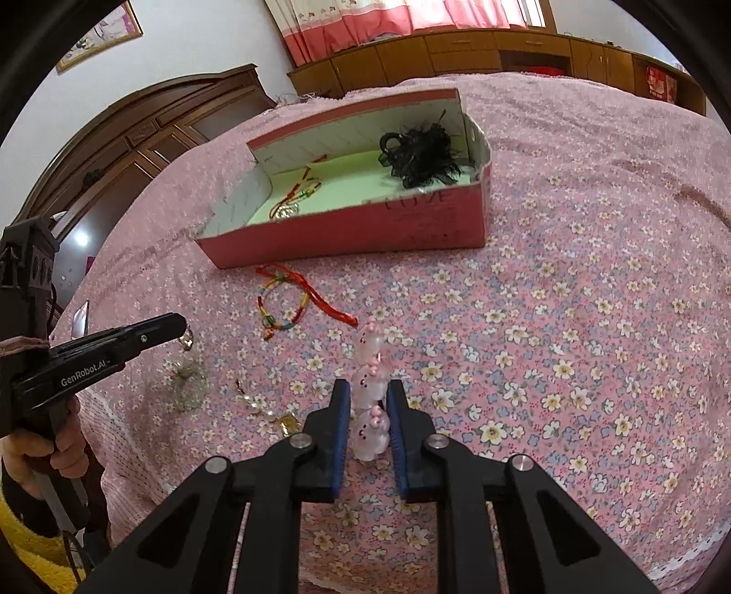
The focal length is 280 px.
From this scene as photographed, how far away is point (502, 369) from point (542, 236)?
107mm

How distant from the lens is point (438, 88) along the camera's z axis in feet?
0.661

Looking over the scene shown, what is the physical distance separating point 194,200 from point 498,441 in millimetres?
692

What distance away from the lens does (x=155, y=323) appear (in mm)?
154

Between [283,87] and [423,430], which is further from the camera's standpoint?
[283,87]

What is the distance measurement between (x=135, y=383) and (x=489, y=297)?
34.8 cm

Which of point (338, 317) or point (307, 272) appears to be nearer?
point (338, 317)

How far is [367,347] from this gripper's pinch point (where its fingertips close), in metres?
0.024

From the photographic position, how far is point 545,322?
0.431 feet

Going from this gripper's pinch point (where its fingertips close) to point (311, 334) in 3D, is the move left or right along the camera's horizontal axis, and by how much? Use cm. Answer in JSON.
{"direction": "left", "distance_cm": 3.7}

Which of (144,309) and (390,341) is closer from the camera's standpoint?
(390,341)

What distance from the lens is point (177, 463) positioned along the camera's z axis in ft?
0.510

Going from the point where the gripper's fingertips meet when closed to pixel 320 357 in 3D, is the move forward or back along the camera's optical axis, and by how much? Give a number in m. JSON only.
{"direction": "forward", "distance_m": 0.039}

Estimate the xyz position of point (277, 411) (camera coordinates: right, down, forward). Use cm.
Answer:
(-5.4, 5.7, 15.7)

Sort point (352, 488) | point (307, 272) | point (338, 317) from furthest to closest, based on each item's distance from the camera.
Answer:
point (307, 272), point (338, 317), point (352, 488)

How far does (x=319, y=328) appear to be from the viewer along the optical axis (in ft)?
0.591

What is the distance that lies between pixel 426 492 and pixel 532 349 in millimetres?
99

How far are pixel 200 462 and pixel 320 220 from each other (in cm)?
19.2

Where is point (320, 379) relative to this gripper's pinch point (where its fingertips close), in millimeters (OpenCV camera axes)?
(-28, 0, 30)

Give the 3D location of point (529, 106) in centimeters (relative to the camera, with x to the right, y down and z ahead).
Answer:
(25.3, -32.9, 28.8)

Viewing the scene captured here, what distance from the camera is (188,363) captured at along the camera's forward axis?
0.718ft

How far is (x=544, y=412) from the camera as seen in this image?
0.346 ft

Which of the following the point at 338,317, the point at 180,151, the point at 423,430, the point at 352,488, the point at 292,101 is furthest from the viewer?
the point at 292,101

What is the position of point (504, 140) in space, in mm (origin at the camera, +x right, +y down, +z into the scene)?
(165, -212, 256)

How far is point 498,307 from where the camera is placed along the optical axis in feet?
0.491

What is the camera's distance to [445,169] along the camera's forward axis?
0.816 ft

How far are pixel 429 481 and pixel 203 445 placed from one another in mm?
168
